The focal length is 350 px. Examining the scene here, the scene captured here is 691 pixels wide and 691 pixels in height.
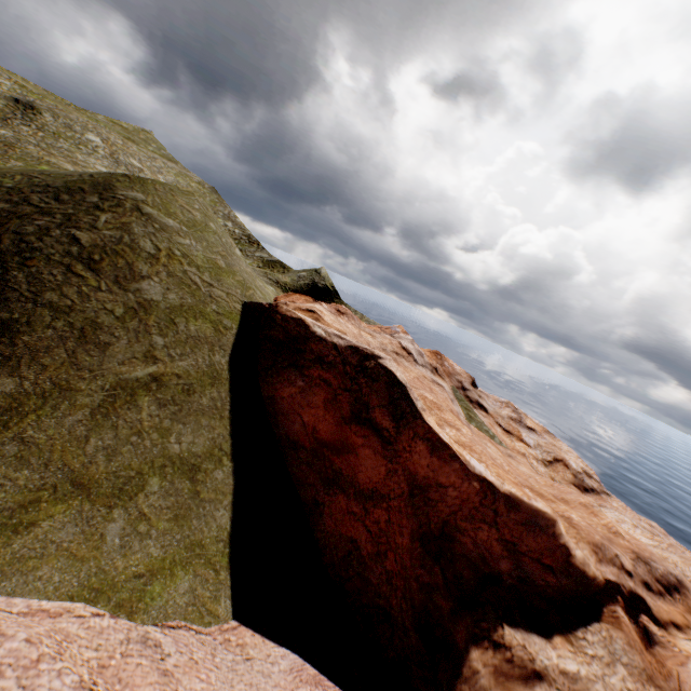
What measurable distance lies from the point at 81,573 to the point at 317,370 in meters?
12.2

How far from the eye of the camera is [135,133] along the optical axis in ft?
222

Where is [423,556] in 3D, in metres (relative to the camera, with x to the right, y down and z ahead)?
(3.55, 9.56, 15.66)

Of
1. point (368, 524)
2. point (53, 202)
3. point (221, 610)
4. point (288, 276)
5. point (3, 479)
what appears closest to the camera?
point (3, 479)

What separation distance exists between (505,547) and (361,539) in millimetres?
7446

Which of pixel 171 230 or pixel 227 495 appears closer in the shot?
pixel 227 495

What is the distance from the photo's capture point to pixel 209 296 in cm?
1967

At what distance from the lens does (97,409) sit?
13.3 metres

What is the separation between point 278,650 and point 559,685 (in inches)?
474

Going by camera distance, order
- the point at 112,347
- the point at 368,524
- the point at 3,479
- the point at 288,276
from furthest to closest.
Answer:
the point at 288,276 > the point at 368,524 > the point at 112,347 > the point at 3,479

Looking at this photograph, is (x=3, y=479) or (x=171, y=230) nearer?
(x=3, y=479)

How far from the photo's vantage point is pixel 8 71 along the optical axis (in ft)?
157

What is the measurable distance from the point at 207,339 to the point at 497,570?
18621 mm

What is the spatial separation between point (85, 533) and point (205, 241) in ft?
54.2

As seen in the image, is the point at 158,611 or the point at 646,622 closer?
the point at 158,611

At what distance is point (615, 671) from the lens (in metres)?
15.7

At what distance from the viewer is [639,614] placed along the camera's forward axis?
18531mm

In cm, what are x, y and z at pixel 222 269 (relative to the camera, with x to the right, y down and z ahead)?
(-769, -477, 2167)

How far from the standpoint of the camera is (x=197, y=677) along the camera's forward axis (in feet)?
33.2

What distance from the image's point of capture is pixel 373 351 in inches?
760

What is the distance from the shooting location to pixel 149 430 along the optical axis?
14.1 m

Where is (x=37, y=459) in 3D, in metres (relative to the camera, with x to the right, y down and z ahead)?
(-10.11, 3.74, 11.34)

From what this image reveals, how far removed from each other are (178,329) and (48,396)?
588 centimetres
